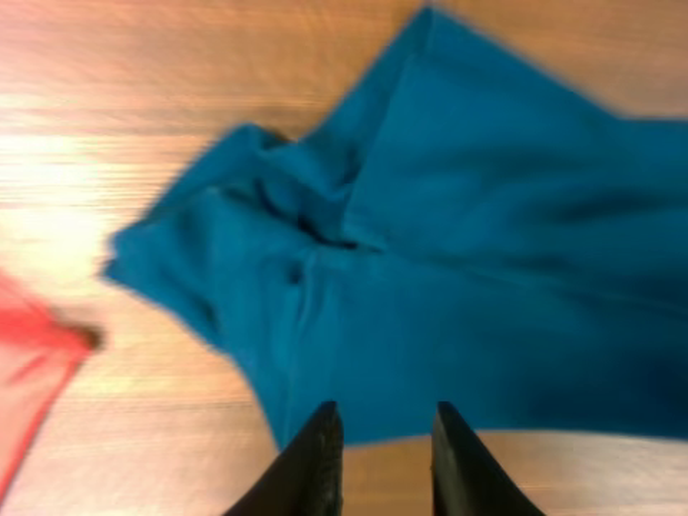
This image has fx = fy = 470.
fingertips to the blue cloth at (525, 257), forward component along the tool axis only (cm)? Answer: 17.1cm
For the blue cloth, what's the left/right correction for the gripper (cm)? Answer: 7.8cm right
